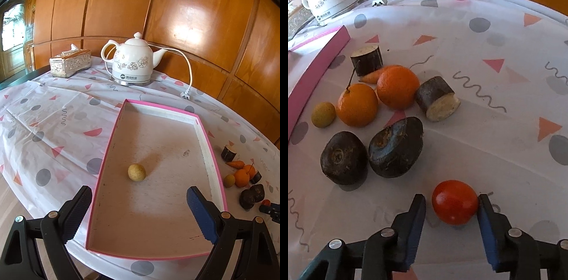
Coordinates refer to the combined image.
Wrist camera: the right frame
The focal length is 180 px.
**depth of the red tomato located at (x=454, y=201)
(Unit: inches) Digits only.**
4.0

**How far away does the point at (x=399, y=236) sit from the point where this was shot (inches)? Digits only.**
2.9

**From where the camera is, is the small yellow-green fruit located at (x=323, y=114) the more distant one compared to the small carrot located at (x=370, y=76)? (Y/N)**
N

